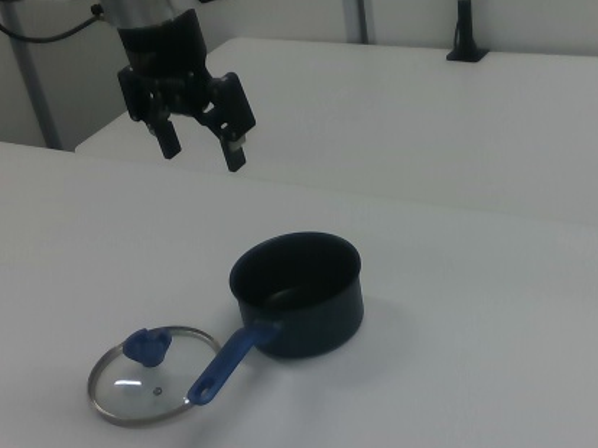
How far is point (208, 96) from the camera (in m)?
0.86
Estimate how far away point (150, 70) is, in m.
0.82
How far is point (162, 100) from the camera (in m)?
0.87
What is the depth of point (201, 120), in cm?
85.9
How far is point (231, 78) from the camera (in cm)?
83.5
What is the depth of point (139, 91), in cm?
90.8
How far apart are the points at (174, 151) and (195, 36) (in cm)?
15.6
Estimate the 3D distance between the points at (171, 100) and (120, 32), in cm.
8.4
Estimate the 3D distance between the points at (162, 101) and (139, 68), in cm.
5.3
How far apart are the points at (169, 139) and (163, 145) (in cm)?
1.0
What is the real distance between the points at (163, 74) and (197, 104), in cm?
4.9
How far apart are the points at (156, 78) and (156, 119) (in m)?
0.08
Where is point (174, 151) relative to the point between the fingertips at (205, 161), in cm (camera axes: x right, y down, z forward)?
-3.7, -1.3, 2.1
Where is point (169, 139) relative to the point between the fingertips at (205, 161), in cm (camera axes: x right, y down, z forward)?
-4.0, -2.4, 1.2
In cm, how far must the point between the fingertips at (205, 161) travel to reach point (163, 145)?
4.9
